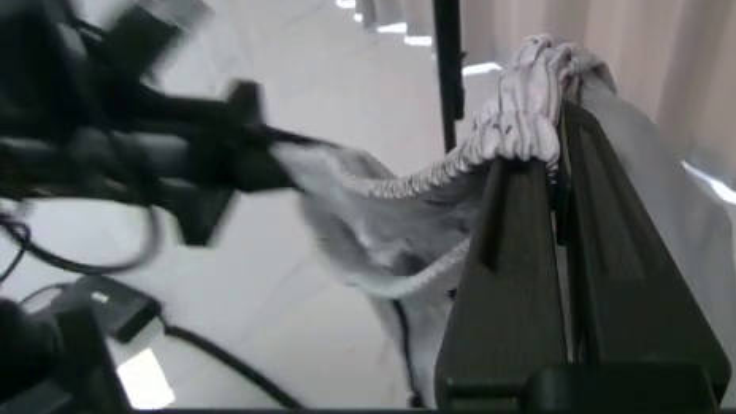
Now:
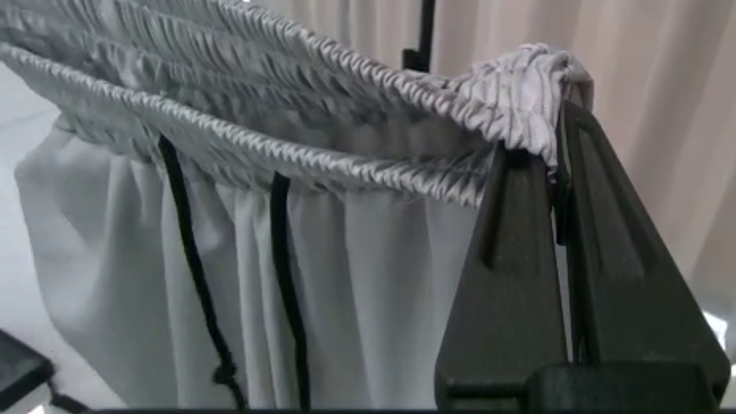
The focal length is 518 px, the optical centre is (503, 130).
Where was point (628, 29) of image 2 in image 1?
out of view
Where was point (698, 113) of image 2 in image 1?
[733, 5]
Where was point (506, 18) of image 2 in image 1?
out of view
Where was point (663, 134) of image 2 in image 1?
[698, 31]
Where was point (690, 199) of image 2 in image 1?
[730, 94]
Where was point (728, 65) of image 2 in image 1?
out of view
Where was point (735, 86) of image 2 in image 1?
out of view
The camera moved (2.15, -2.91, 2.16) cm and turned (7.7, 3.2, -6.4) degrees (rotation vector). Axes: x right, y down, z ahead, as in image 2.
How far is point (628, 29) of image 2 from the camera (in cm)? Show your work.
Match in image 1: out of view, so can't triangulate
Depth ≈ 132.0 cm
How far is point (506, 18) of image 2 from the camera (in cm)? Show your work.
Match in image 1: out of view, so can't triangulate
Depth ≈ 161.8 cm
